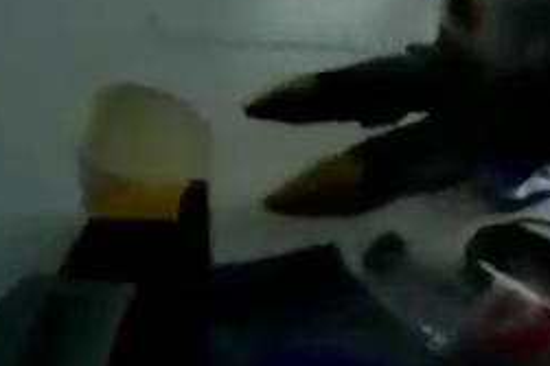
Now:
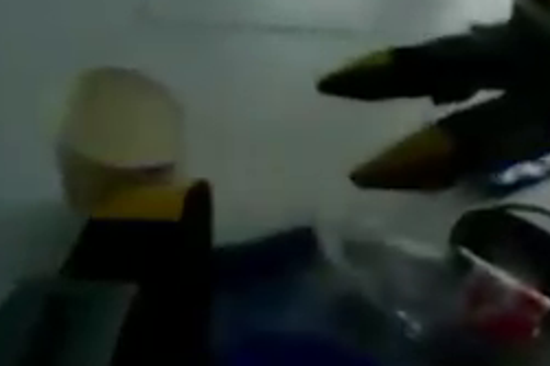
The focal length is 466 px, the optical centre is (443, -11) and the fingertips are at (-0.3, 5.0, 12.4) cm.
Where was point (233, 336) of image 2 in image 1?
[256, 349]
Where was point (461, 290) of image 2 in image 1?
[481, 304]
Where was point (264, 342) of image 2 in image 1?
[288, 356]
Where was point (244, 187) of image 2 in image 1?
[259, 201]
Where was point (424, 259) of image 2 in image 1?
[442, 274]
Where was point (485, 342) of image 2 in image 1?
[507, 355]
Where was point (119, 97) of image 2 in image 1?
[146, 113]
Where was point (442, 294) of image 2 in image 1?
[462, 308]
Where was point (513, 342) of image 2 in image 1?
[536, 355]
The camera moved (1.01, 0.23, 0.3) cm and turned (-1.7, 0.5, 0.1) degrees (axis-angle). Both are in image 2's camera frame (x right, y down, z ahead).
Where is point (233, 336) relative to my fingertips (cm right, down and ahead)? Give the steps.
In image 1: (256, 349)
Lens distortion: too large to triangulate
Depth by eye: about 15.0 cm
Right of the camera: about -9.5 cm
Down from the camera: about 15.6 cm
Offset = (right, down, depth) - fingertips = (-9.5, 15.6, 15.0) - (-0.3, 5.0, 12.4) = (-9.2, 10.6, 2.6) cm
Between the fingers? no
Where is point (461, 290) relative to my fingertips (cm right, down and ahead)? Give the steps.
In image 1: (481, 304)
Lens distortion: too large to triangulate
Depth by eye: about 21.9 cm
Right of the camera: about 1.0 cm
Down from the camera: about 16.7 cm
Offset = (right, down, depth) - fingertips = (1.0, 16.7, 21.9) - (-0.3, 5.0, 12.4) = (1.3, 11.7, 9.5) cm
Between the fingers? no
